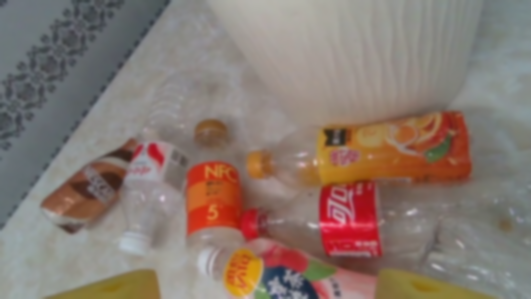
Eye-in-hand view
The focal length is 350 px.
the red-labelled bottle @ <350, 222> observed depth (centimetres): 27.5
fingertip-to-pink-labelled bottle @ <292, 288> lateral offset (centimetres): 2.0 to the right
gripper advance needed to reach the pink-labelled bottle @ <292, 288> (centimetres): 12.2
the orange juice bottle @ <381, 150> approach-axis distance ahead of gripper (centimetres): 20.0
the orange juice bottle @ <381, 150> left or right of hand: right
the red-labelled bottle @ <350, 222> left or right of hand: right
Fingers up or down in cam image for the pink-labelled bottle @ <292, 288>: down
